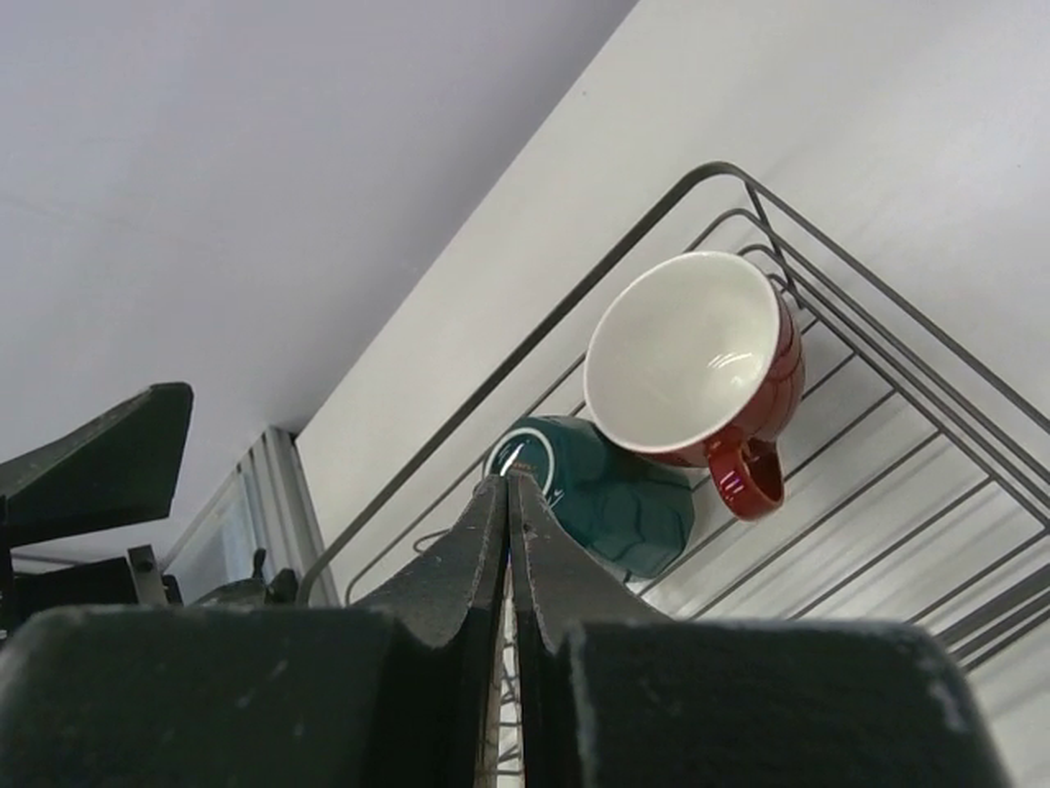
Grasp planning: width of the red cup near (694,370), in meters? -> 0.111 m.
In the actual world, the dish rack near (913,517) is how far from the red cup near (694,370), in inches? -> 5.3 in.
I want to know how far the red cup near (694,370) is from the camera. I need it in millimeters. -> 370 mm.
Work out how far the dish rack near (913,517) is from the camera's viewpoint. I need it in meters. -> 0.325 m.
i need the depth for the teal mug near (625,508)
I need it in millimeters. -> 338 mm.
